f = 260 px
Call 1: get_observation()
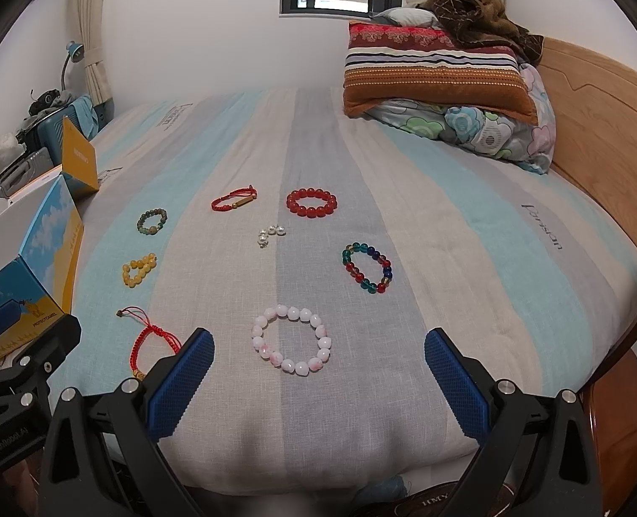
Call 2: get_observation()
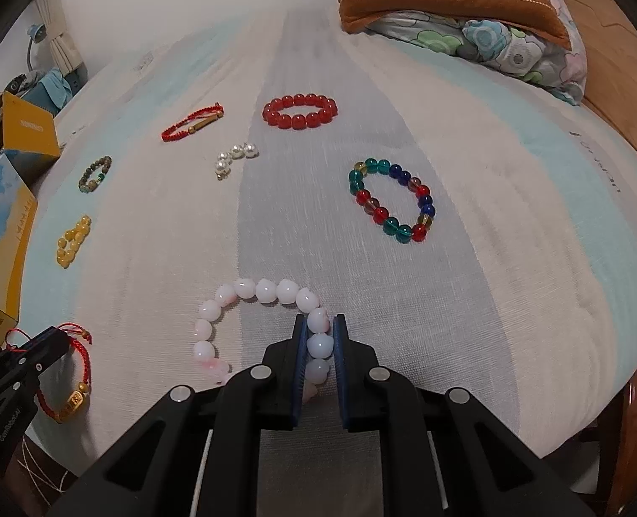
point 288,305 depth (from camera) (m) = 0.134
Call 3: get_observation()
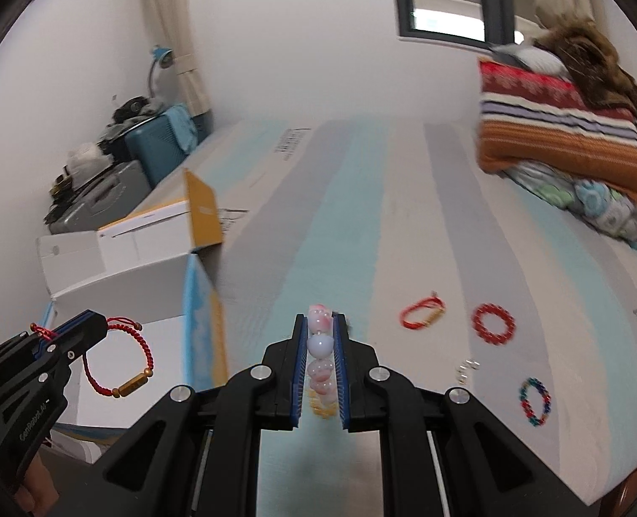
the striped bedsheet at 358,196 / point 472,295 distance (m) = 0.369
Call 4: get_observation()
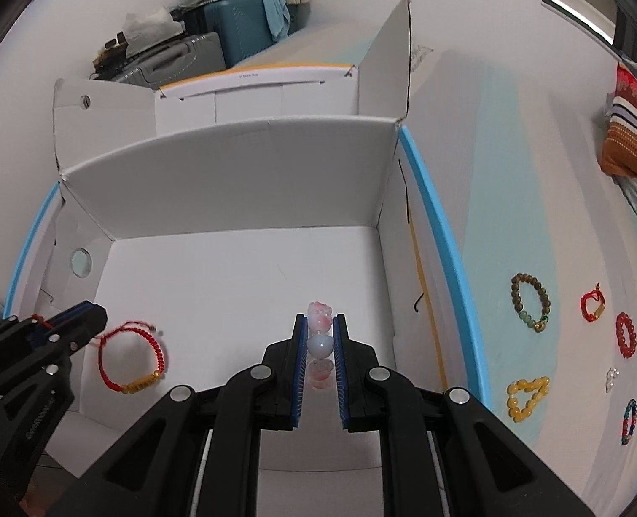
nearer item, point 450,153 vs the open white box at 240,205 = open white box at 240,205
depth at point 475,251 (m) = 0.240
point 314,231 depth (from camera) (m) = 0.255
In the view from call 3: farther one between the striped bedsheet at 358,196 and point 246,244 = striped bedsheet at 358,196
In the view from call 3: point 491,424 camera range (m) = 0.045
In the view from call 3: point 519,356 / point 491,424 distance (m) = 0.351
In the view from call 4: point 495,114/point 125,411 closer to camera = point 125,411
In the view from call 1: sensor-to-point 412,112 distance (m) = 0.714
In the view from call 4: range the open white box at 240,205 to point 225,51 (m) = 0.820
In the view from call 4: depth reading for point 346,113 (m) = 0.352
